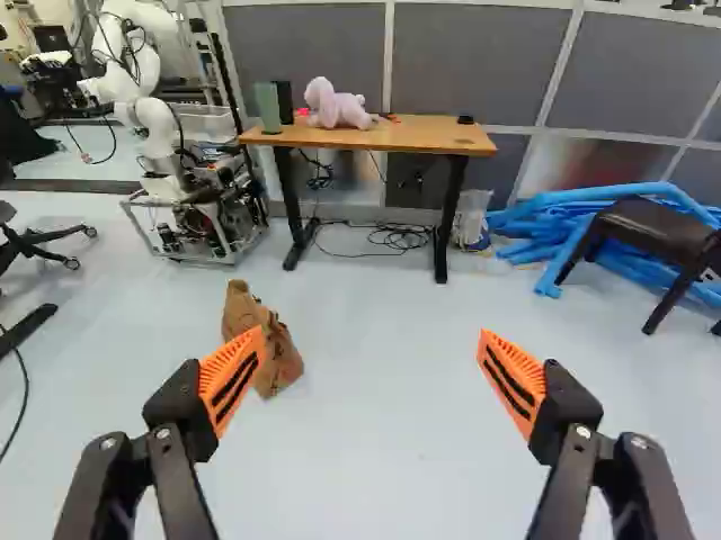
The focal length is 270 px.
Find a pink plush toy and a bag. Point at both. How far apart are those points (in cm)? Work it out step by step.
Pink plush toy: at (334, 109), depth ~ 113.2 cm
Bag: at (243, 312), depth ~ 99.4 cm
Offset in the image plane ~ 90.0 cm
Depth offset = 113.2 - 99.4 = 13.8 cm
Total distance = sqrt(offset in the image plane**2 + depth offset**2) = sqrt(90.0**2 + 13.8**2) = 91.1 cm
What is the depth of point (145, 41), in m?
0.95
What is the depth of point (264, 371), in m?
0.93
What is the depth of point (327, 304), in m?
1.36
